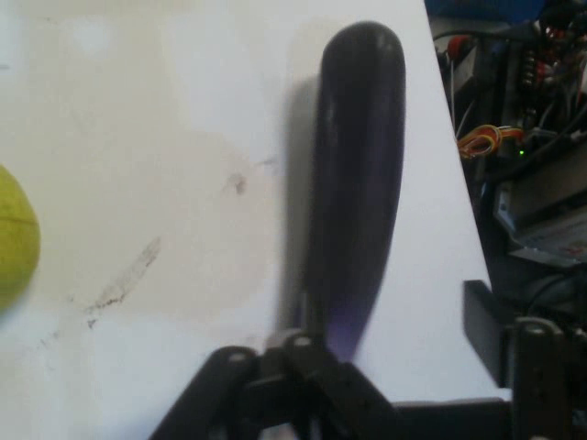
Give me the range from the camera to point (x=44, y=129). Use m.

0.271 m.

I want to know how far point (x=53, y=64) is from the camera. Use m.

0.280 m.

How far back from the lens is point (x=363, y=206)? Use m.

0.252 m.

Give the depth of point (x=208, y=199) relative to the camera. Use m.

0.278 m.

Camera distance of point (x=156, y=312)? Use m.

0.259 m.

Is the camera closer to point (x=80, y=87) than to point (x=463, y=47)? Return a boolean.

True

